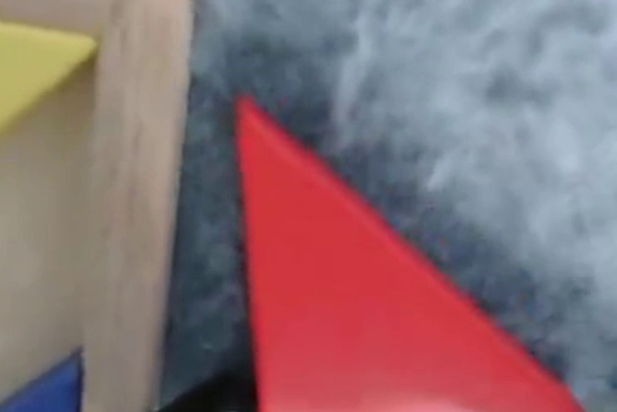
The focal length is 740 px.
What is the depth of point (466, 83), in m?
0.099
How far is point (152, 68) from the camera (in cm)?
9.1
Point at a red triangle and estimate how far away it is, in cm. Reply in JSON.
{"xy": [380, 351], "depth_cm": 10.2}
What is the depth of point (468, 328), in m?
0.101
